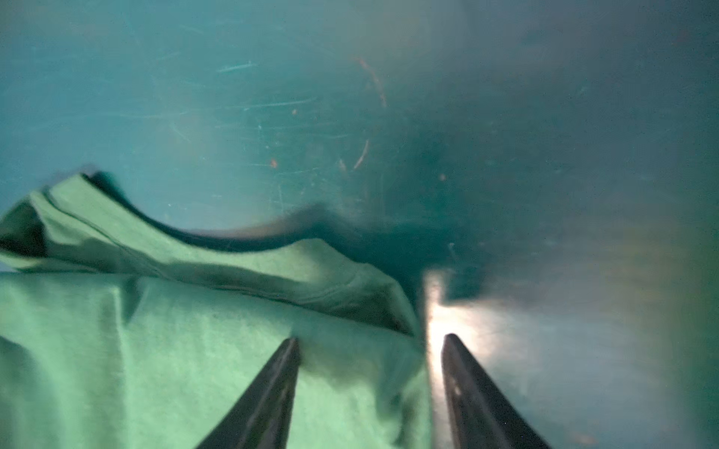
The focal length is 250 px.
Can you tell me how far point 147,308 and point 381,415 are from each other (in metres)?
0.111

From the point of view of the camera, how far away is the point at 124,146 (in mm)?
137

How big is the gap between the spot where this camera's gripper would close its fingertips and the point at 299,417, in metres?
0.032

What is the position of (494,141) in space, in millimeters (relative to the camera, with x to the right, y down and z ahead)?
(49, -24, 92)

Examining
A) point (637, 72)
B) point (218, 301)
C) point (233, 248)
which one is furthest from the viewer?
point (233, 248)

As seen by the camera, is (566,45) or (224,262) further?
(224,262)

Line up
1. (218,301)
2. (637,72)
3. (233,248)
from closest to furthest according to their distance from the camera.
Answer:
(637,72) → (218,301) → (233,248)

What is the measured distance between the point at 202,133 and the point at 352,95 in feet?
0.254

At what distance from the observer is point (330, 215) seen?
0.377 ft

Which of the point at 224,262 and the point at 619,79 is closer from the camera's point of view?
the point at 619,79

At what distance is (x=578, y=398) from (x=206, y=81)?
20.7 centimetres

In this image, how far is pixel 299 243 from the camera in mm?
118

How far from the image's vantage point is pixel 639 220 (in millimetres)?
86

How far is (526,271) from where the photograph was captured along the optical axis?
99 millimetres

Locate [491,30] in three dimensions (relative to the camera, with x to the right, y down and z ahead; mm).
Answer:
(45, -58, 85)

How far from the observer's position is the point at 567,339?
10.0 cm

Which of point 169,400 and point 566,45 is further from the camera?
point 169,400

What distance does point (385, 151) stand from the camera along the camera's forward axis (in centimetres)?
10.3

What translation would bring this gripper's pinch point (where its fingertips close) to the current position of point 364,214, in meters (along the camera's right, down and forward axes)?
(0.003, -0.049, 0.016)

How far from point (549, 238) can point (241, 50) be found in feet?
0.474

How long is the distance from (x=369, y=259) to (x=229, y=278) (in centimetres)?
7.4

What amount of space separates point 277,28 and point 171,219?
10.9 cm

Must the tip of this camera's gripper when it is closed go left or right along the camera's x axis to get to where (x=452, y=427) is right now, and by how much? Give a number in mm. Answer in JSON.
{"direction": "right", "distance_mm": 32}

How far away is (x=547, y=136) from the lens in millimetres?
88

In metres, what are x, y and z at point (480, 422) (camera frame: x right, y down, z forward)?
(0.031, 0.051, 0.065)

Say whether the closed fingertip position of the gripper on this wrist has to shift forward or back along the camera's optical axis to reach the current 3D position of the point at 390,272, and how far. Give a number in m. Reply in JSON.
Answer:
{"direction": "forward", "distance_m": 0.019}

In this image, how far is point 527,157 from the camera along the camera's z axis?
3.57 inches
